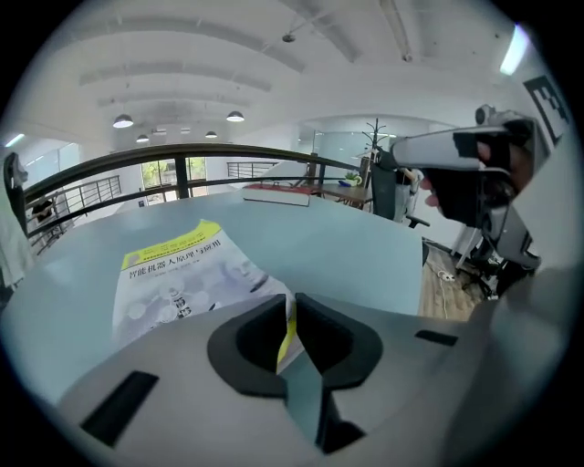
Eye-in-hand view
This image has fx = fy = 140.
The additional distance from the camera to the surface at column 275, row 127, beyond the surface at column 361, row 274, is 3.829 m.
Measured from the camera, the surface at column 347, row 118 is 2.726 m away.
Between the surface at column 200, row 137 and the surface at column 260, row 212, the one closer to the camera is the surface at column 260, row 212.
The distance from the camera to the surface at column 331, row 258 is 0.243 m.
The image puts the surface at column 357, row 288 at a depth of 0.180 m.
